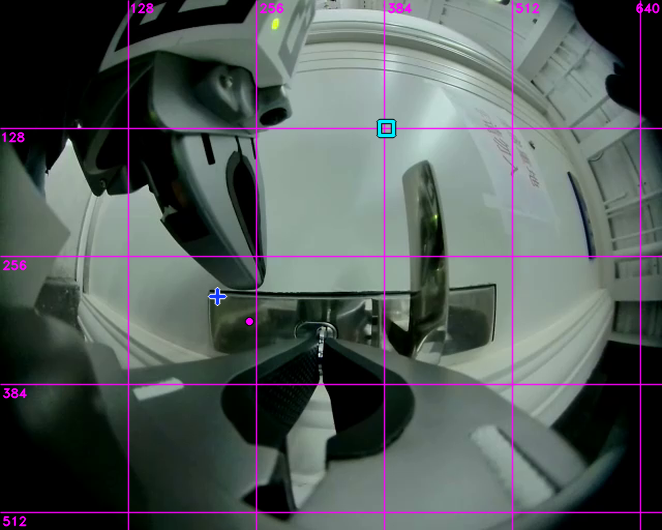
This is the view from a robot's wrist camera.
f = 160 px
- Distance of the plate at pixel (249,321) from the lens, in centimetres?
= 14.4
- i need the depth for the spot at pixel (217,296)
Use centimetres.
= 15.2
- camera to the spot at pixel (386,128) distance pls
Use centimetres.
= 16.2
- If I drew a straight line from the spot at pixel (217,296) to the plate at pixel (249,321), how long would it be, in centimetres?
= 5.0
